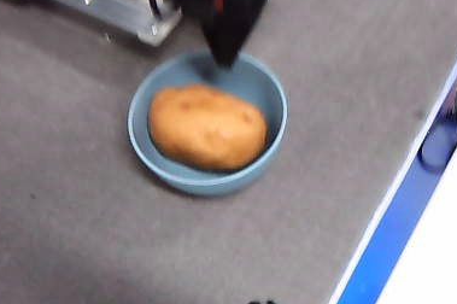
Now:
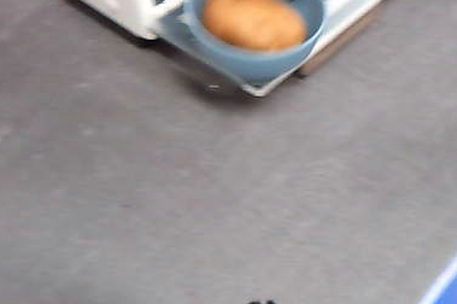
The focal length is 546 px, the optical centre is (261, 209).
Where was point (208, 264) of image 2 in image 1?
[134, 245]
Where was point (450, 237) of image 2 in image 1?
[381, 166]
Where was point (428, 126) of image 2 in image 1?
[344, 46]
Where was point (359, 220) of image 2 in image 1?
[286, 165]
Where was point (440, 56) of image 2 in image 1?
out of view
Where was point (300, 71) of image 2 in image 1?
hidden
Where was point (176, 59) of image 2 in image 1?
[58, 13]
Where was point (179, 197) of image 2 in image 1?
[90, 175]
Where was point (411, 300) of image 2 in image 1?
[350, 243]
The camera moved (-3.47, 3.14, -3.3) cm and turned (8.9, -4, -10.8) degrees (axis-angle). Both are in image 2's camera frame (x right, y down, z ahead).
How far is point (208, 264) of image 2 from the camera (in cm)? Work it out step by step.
In image 1: (134, 245)
Lens distortion: small
Corrected for the turn = (134, 245) rotated by (-8.9, 4, 10.8) degrees = (159, 309)
Shift in x = 159 - 208 = -49 px
Pixels from centre = 159 - 261 = -102 px
Depth = (focal length * move right - pixels from centre * move ahead) / shift = (546 * (-3.47) - (-102) * (-3.3)) / (-49) = (-1894.62 - 336.6) / (-49) = -2231.22 / (-49) = 45.5 cm
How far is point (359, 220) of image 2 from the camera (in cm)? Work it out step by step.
In image 1: (286, 165)
Lens distortion: small
Corrected for the turn = (286, 165) rotated by (-8.9, 4, 10.8) degrees = (324, 259)
Shift in y = 259 - 220 = 39 px
Pixels from centre = 259 - 209 = 50 px
Depth = (focal length * move down - pixels from centre * move ahead) / shift = (546 * 3.14 - 50 * (-3.3)) / 39 = (1714.44 - (-165)) / 39 = 1879.44 / 39 = 48.2 cm
